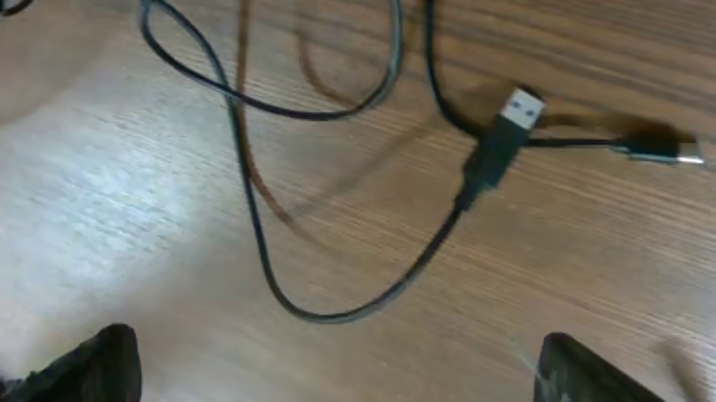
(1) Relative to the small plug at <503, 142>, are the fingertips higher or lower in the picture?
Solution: Lower.
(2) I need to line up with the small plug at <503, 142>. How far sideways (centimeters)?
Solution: 5.9 right
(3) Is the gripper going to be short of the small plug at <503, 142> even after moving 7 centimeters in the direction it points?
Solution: Yep.
